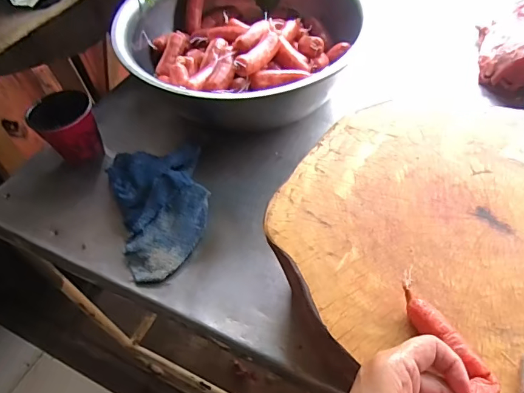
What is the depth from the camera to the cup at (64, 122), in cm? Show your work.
Edge pixels: (55, 92), (74, 164)
True size across the line of sight ≈ 10.8 cm
Size in the image = √((74 - 55)² + (164 - 92)²) = 74 px
Focal length ≈ 440 px
Depth = focal length · true size / size in the image = 440 · 10.8 / 74 = 64.2 cm
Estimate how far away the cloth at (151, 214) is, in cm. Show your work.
Edge pixels: (145, 152), (145, 284)
True size across the line of sight ≈ 17.3 cm
Size in the image = 284 - 152 = 132 px
Depth = focal length · true size / size in the image = 440 · 17.3 / 132 = 57.7 cm
